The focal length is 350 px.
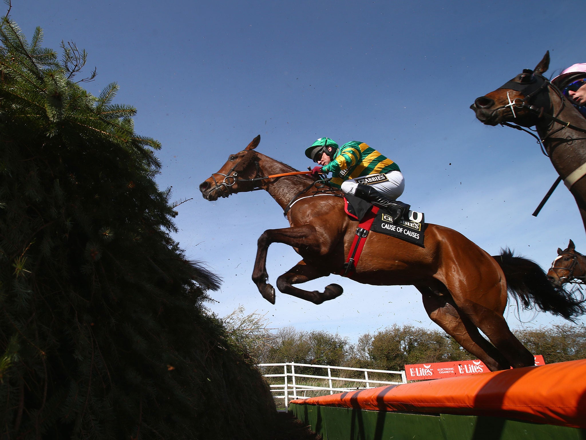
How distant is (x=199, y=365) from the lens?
302 centimetres

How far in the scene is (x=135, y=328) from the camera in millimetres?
2164

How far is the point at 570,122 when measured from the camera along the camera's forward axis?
299 cm

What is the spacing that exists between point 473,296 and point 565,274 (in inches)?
302

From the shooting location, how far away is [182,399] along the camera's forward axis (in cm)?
215

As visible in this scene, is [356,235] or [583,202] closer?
[583,202]

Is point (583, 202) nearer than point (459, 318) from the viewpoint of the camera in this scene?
Yes

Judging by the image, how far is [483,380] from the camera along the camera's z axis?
5.79 ft

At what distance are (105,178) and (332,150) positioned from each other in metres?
2.79

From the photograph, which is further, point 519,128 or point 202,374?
point 519,128

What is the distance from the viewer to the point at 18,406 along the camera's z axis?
1.47 m

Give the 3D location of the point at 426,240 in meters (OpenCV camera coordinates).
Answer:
(1.43, 0.22, 3.72)

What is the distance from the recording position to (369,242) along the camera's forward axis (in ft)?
12.1

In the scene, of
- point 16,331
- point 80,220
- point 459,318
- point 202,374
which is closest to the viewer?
point 16,331

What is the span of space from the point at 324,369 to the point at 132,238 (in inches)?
806

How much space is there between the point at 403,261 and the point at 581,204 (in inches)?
60.4

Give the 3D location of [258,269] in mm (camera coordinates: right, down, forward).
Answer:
(-343, 495, 3496)

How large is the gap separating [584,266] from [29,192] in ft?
36.3

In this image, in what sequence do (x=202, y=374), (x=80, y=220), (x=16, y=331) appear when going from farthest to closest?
(x=202, y=374), (x=80, y=220), (x=16, y=331)

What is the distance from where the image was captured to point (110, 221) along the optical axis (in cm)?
220

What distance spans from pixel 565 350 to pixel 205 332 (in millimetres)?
7156

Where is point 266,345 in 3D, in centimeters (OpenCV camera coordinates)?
(-91, 432, 1200)

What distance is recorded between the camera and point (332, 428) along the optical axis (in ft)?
17.3
